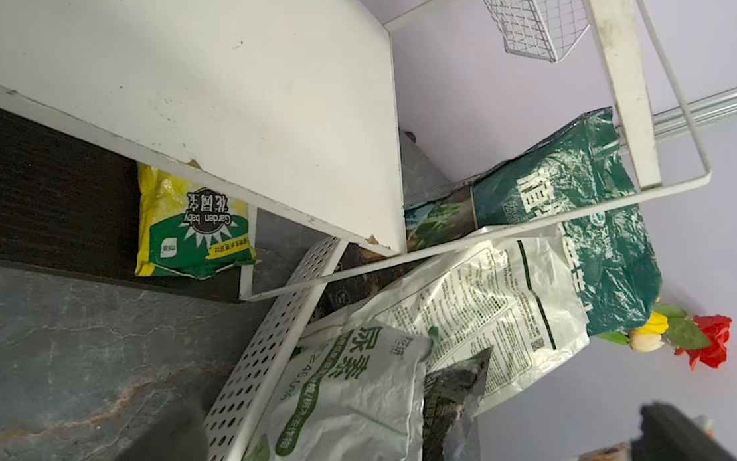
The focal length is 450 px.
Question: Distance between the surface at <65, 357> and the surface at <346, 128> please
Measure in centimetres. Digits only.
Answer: 21.8

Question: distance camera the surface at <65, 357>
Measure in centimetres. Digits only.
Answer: 30.8

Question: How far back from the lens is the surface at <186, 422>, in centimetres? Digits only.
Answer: 9.7

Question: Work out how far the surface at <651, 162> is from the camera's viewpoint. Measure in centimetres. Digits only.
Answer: 21.1

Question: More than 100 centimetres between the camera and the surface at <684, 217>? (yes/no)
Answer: No

